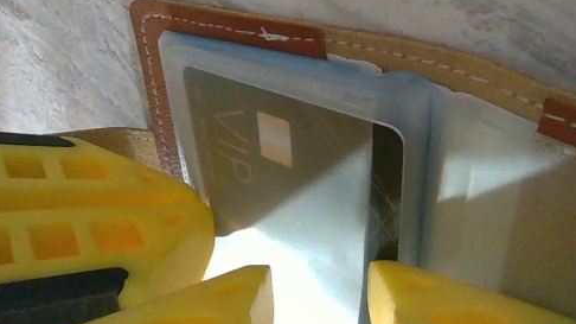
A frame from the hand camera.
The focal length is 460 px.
Sideways move to line up with the card holder at (563, 211), please. [m] A rough figure will do.
right: 0.04 meters
